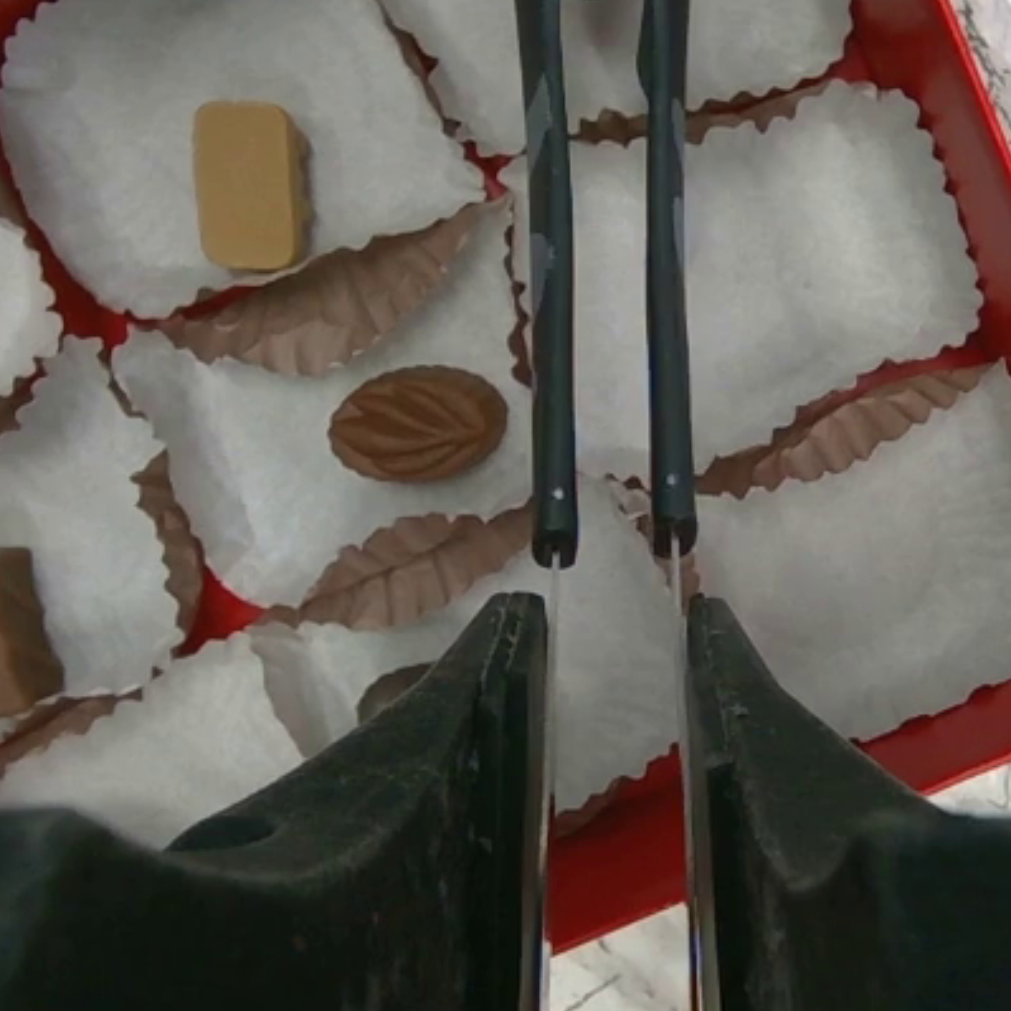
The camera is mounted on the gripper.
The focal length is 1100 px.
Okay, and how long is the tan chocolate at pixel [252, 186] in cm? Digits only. 3.2
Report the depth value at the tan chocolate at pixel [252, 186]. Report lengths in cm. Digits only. 21.5
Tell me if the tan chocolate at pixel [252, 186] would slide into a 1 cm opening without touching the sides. No
